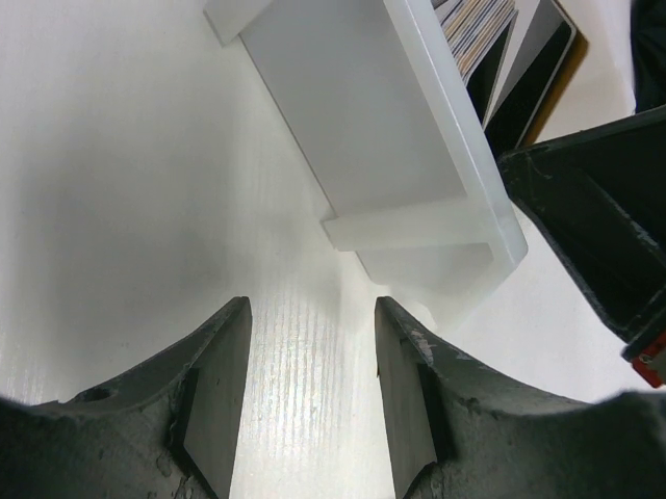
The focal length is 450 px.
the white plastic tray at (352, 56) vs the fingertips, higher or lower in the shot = Higher.
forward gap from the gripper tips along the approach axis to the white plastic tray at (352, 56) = 2 inches.
